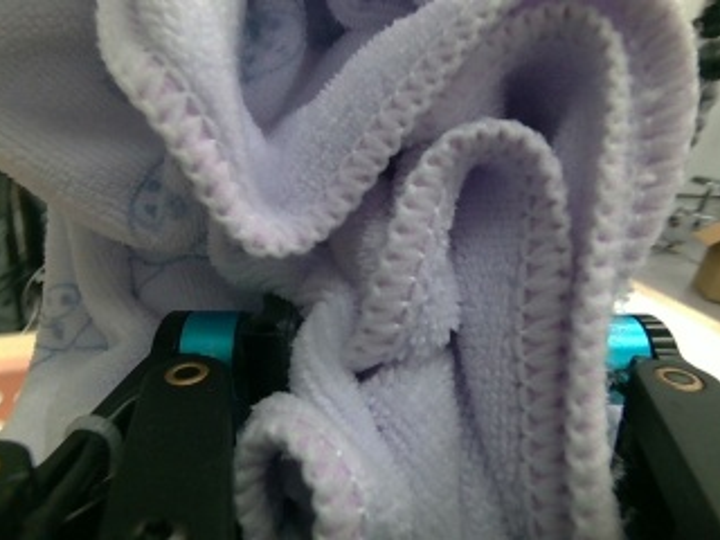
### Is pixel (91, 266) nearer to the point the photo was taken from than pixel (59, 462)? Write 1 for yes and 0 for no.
0

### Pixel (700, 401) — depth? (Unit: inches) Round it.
about 3 inches

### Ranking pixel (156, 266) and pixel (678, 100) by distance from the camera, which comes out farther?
pixel (156, 266)

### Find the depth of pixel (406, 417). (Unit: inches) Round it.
about 3 inches

